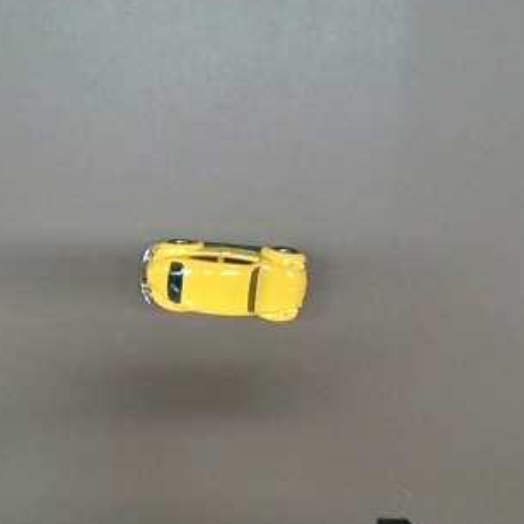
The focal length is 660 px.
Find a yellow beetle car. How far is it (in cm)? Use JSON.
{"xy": [188, 277], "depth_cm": 41.7}
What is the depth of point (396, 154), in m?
0.44
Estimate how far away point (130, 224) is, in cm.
44.1
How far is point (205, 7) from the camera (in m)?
0.41
